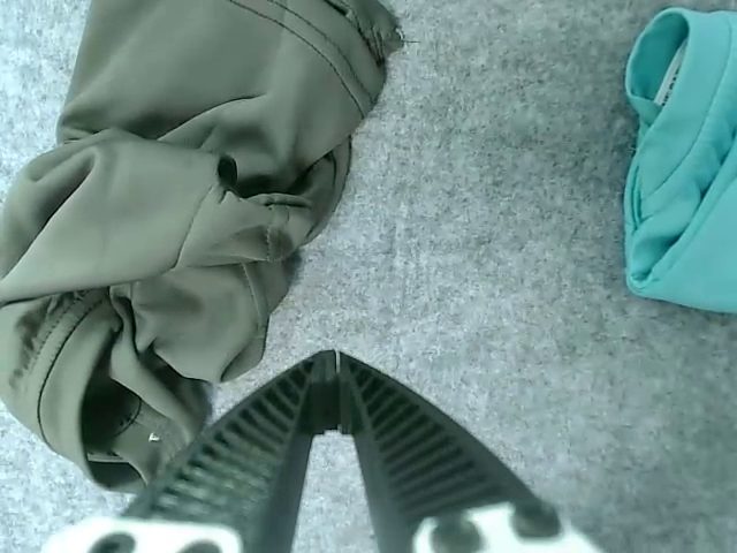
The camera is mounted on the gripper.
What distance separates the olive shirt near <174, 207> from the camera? 0.17 meters
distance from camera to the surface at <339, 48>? 0.19 meters
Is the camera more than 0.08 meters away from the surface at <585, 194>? Yes
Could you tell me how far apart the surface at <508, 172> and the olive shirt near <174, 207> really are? 0.12 meters
